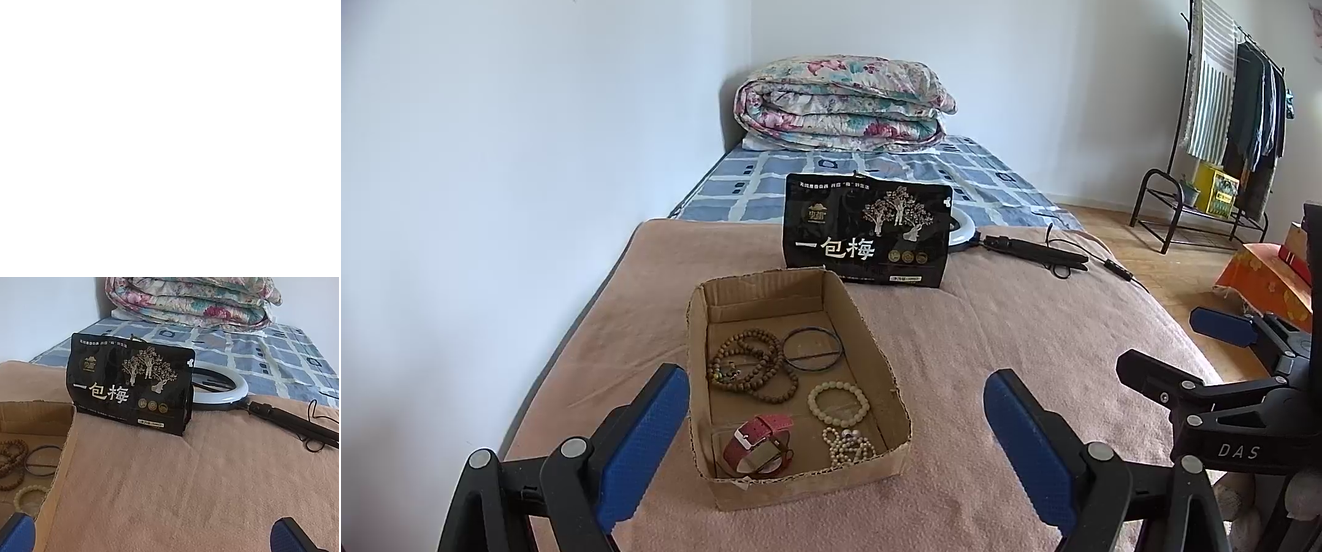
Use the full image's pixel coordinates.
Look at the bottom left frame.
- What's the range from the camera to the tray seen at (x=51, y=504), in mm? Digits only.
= 301
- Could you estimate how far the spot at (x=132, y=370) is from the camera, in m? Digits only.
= 0.48
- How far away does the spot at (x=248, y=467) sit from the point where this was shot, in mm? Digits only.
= 438
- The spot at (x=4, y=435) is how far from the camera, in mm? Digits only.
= 441
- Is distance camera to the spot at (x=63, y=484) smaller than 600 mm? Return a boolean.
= True
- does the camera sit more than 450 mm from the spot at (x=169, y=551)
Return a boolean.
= False
